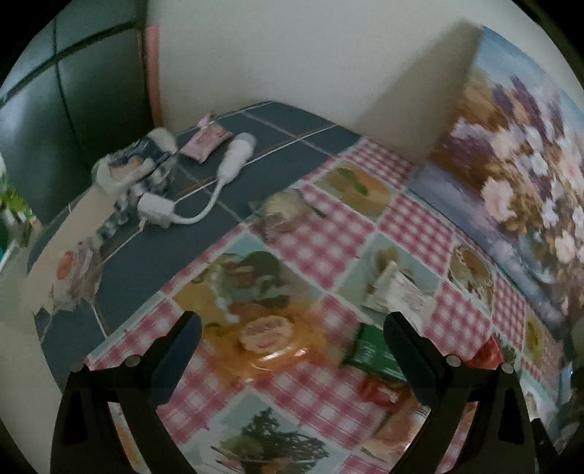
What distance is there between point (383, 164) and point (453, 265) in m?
0.241

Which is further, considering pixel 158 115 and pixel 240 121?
pixel 158 115

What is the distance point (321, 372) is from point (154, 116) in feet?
4.887

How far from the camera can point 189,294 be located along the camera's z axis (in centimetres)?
21.4

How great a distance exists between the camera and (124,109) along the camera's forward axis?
78.1cm

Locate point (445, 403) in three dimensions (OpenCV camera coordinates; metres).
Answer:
(0.048, 0.048, 0.045)

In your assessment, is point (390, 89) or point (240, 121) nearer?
point (390, 89)

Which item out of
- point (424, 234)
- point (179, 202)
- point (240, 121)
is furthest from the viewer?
point (240, 121)

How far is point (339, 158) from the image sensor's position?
0.389m

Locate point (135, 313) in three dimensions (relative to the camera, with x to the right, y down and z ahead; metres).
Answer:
(-0.165, 0.068, 0.191)

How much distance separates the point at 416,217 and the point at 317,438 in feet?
1.111

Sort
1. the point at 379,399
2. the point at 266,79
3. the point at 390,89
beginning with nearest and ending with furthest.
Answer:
1. the point at 379,399
2. the point at 390,89
3. the point at 266,79

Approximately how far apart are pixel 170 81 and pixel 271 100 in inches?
28.47

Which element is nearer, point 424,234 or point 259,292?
point 259,292

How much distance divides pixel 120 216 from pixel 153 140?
16.5cm

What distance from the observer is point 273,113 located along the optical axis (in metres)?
0.482

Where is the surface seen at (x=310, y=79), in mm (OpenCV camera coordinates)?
(49, -435, 447)

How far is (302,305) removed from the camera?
8.86 inches

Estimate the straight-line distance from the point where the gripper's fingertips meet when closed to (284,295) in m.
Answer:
0.099

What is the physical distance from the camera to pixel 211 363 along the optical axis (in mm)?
180

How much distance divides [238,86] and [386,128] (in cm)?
50.4

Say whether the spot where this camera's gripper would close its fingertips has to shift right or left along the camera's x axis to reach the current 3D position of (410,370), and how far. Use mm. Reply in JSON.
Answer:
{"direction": "right", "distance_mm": 50}

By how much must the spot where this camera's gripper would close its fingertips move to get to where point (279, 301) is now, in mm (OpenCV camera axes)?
(-12, 18, 94)

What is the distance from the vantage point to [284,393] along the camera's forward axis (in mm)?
173

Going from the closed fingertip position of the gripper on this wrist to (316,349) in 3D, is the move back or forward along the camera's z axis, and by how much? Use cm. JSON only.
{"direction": "forward", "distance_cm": 3.6}

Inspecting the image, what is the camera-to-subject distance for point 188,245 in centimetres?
24.8

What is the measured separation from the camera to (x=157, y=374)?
61 mm
